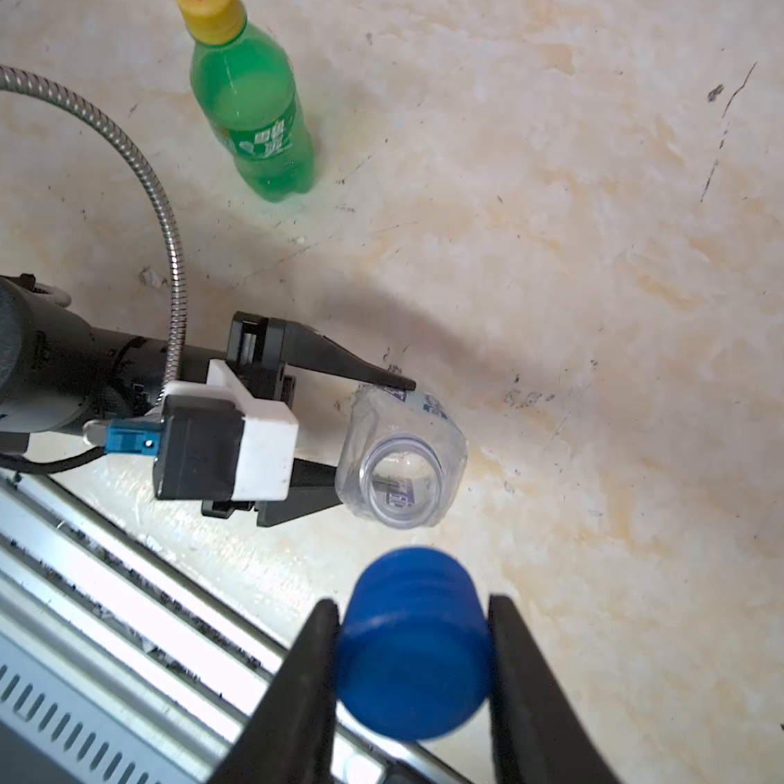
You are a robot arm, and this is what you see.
How far is the green label from where the picture was taken (cm)?
30.8 centimeters.
How far is the blue cap from where the picture was taken (cm)?
8.1 centimeters.
How far is the bottle at pixel column 241, row 77 from where the picture was taken (cm)?
27.3 centimeters.
How wide must the gripper open to fit around the blue cap (cm)?
Close to 2.7 centimeters.
